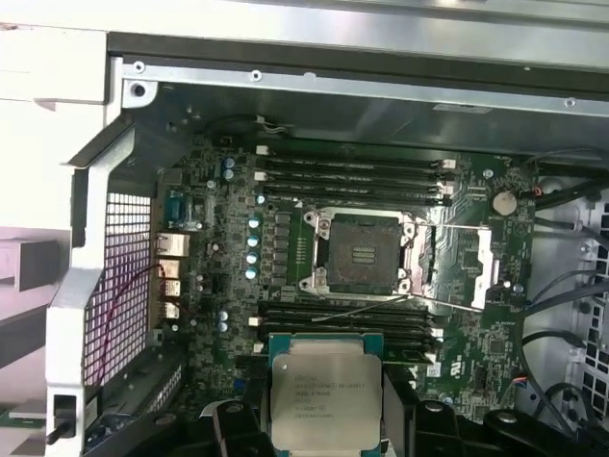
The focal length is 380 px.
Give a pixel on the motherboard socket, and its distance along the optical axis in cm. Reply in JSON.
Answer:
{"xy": [362, 251], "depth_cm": 31.7}

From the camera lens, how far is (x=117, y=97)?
164mm

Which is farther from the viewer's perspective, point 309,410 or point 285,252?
point 285,252

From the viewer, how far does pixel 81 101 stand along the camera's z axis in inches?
6.36

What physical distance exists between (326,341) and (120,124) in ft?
0.429

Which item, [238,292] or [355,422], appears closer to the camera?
[355,422]

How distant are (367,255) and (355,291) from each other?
0.107 ft

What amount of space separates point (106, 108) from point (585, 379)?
0.419 m

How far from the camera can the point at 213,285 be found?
0.308 metres

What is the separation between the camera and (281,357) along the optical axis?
0.142 m

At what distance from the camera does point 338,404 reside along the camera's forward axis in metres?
0.143

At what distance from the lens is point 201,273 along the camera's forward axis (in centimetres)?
31.5

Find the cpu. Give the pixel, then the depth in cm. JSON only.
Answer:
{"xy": [325, 392], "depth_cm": 14.3}

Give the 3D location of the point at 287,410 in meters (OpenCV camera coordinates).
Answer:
(-0.007, 0.069, 0.142)

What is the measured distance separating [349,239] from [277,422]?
7.51 inches

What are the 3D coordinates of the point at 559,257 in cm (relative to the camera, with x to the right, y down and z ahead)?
(22.9, 2.6, 33.9)

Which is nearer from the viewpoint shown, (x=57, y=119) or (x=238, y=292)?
(x=57, y=119)

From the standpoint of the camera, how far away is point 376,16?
0.339 metres

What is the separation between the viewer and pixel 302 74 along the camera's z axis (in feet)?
0.539
